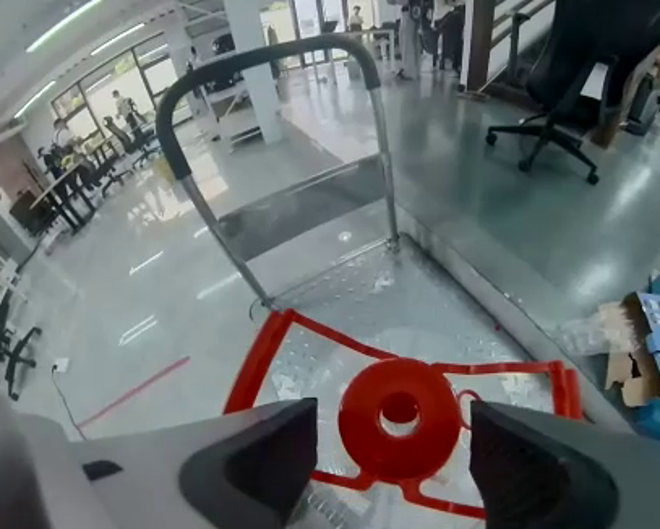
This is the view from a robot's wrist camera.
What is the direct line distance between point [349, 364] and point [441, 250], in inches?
They're about 18 in apart.
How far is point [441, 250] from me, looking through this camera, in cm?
It's about 74 cm away.
